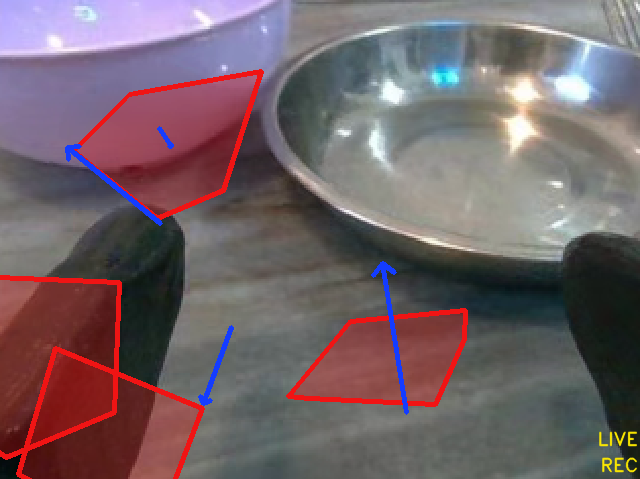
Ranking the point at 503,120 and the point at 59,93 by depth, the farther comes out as the point at 503,120.
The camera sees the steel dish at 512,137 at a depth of 22.1 cm.
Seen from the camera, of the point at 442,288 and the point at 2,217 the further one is the point at 2,217.
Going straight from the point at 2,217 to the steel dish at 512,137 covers 18.1 cm.
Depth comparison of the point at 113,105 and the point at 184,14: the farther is the point at 184,14.
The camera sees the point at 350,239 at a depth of 18.3 cm.
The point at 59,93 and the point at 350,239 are 9.1 cm apart.
